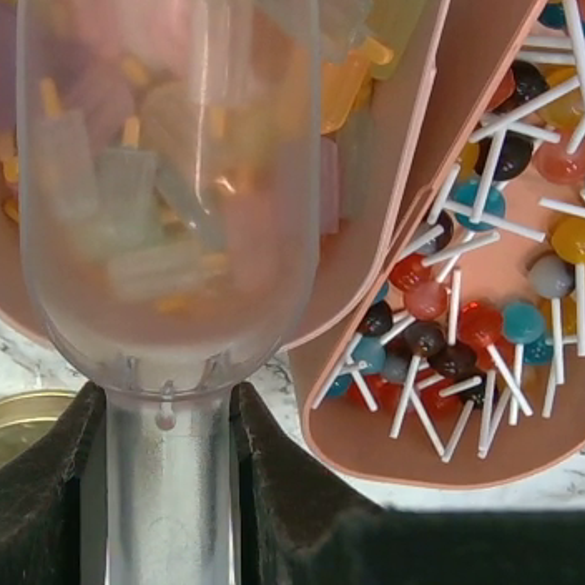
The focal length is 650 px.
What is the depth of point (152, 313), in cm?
12.6
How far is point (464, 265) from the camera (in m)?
0.21
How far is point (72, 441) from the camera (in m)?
0.10
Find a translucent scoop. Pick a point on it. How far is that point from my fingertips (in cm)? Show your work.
Where the fingertips would meet: at (180, 392), depth ≈ 14.9 cm
Translucent scoop: at (170, 220), depth ≈ 12.5 cm
Ahead = object depth - fingertip depth = 12.5 - 14.9 = -2.4 cm
Right of the fingertips ≈ -0.1 cm
Down from the fingertips ≈ -3.6 cm
Total distance = √(ahead² + right² + down²) = √((-2.4)² + (-0.1)² + (-3.6)²) = 4.3 cm
